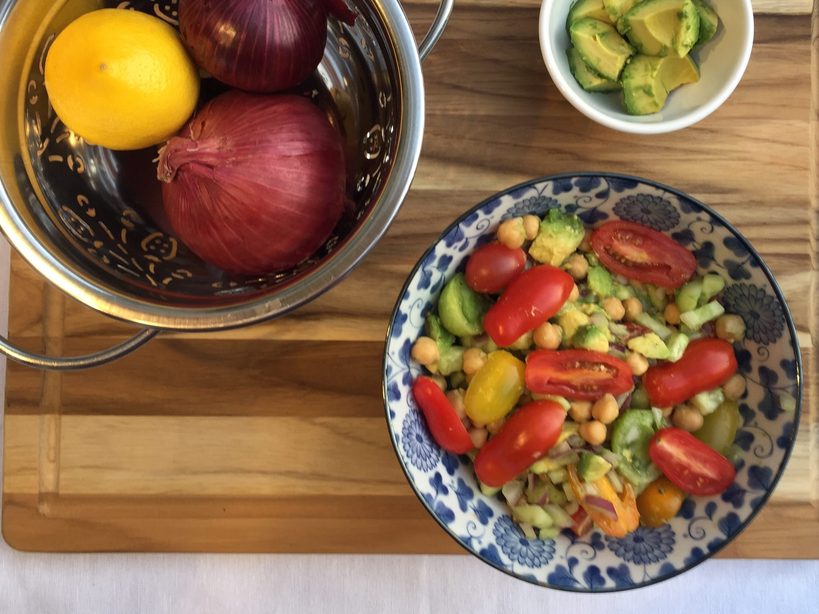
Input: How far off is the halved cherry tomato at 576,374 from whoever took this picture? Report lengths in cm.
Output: About 52.1 cm.
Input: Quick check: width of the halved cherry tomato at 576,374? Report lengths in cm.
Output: About 2.4 cm.
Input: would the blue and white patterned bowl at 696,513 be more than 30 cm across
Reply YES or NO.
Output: NO.
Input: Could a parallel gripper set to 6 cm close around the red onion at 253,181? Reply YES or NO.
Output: NO.
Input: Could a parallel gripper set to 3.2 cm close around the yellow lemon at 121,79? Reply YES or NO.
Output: NO.
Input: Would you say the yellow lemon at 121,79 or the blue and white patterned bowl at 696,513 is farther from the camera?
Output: The blue and white patterned bowl.
